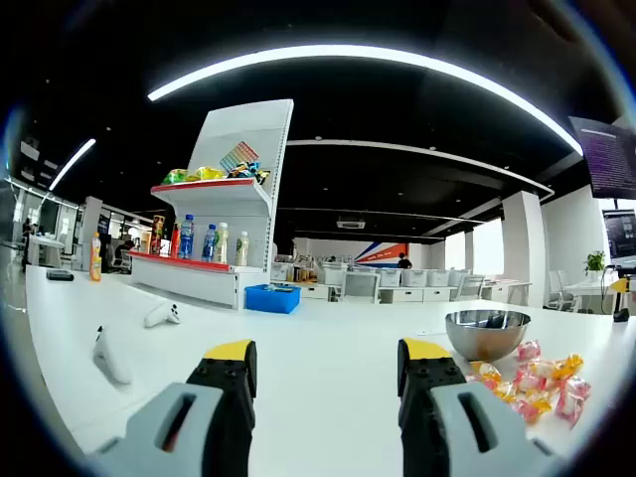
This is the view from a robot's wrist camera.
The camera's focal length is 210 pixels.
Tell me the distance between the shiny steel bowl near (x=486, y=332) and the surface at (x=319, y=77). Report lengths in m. 2.532m
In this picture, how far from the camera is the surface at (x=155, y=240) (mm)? 835mm
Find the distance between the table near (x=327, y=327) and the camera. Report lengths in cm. 61.5cm
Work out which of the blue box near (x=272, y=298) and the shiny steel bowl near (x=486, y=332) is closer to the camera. The shiny steel bowl
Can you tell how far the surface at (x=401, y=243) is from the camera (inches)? 234.2in
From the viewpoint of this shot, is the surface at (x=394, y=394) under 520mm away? Yes
